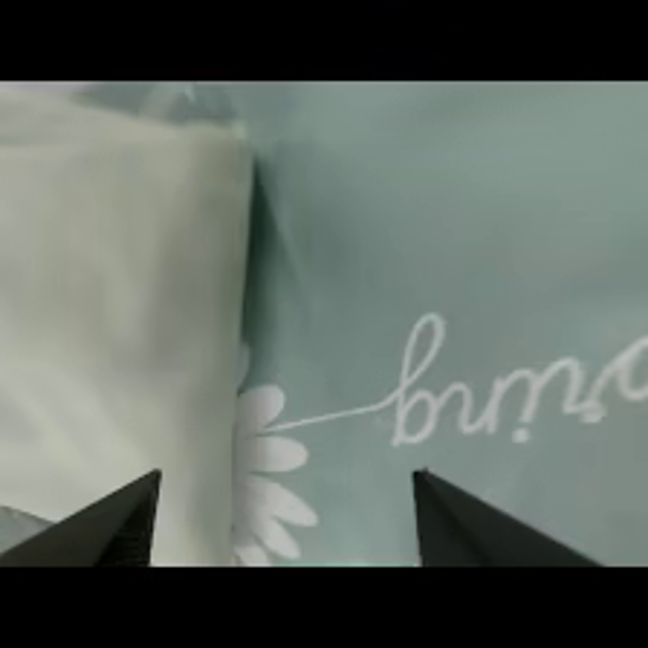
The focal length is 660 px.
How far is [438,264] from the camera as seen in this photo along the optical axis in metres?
0.190

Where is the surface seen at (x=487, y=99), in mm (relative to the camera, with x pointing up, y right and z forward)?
(67, 53, 172)

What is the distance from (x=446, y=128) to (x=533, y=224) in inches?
1.38

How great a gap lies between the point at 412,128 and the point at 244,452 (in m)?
0.132

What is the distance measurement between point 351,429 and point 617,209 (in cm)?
10.3

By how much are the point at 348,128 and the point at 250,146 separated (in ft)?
0.112

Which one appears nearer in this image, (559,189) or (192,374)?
(559,189)

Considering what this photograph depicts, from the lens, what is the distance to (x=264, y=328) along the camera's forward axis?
23.1cm

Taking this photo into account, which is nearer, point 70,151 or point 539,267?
point 539,267

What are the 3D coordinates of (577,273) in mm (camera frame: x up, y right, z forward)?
(22, 75, 170)

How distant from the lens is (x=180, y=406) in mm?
240

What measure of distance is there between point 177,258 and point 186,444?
0.225ft

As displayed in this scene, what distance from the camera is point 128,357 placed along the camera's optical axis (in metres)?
0.243

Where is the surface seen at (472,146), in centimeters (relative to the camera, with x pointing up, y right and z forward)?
(5.7, 5.1, 17.7)

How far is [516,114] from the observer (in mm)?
169

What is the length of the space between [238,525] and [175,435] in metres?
0.052

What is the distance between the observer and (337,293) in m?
0.211

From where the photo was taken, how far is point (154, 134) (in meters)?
0.221

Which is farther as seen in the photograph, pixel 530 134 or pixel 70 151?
pixel 70 151

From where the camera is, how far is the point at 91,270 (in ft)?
0.799

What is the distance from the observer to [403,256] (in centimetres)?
19.5
